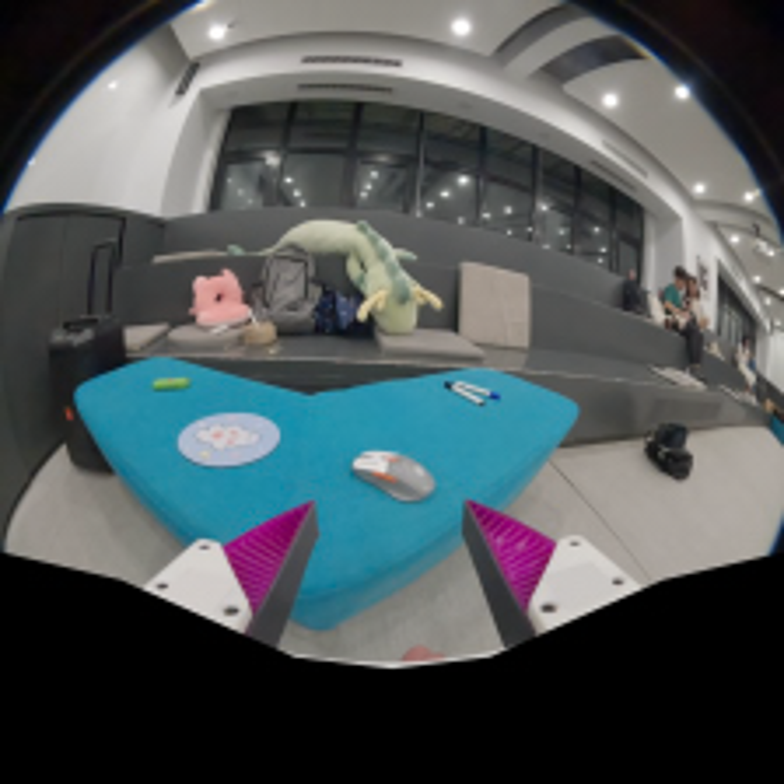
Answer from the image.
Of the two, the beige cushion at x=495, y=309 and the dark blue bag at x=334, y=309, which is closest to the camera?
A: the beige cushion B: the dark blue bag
B
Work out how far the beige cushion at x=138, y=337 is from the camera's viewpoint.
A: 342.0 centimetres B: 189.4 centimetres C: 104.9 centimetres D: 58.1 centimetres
C
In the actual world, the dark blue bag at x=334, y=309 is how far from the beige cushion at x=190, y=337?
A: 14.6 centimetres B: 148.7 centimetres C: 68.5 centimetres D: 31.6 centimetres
C
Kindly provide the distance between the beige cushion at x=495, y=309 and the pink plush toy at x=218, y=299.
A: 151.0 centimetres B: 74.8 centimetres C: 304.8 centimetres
A
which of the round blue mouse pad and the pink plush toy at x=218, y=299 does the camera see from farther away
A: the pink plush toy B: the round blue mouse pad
A
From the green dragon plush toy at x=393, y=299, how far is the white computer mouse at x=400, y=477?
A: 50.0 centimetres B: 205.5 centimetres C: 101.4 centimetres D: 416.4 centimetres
C
